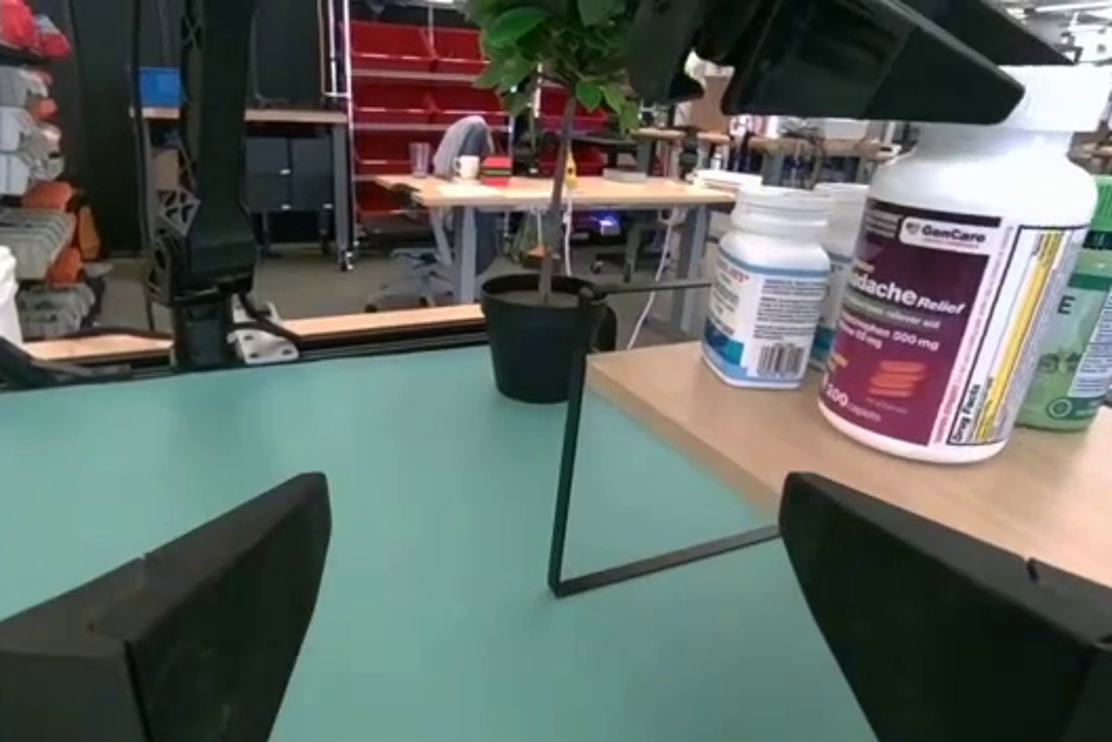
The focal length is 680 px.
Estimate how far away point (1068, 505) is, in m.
0.21
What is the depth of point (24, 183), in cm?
212.2
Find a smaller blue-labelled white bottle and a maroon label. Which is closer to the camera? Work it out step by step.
Smaller blue-labelled white bottle: pixel (764, 284), depth ≈ 27.9 cm
Maroon label: pixel (951, 253), depth ≈ 22.3 cm
Depths: 22.3 < 27.9
Closer: maroon label
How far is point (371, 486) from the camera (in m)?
0.47
